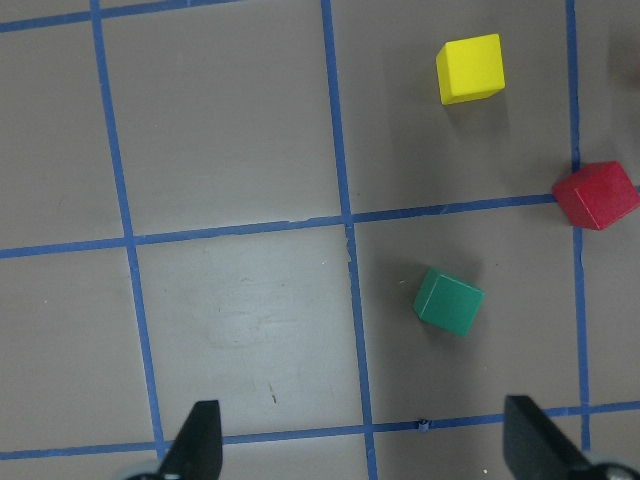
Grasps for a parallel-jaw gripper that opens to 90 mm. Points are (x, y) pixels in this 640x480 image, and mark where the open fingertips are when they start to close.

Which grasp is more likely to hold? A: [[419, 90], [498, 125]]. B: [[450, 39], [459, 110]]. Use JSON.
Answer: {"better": "B", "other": "slips"}

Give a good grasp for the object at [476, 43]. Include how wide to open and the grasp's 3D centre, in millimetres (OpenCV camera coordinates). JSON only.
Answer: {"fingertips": [[431, 47], [504, 90]], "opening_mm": 83, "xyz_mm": [143, -170, 457]}

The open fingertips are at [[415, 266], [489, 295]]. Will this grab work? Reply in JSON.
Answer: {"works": true}

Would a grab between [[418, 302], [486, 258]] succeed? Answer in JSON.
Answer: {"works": false, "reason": "finger_hits_object"}

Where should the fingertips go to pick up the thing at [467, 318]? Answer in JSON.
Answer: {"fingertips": [[427, 333], [465, 263]]}

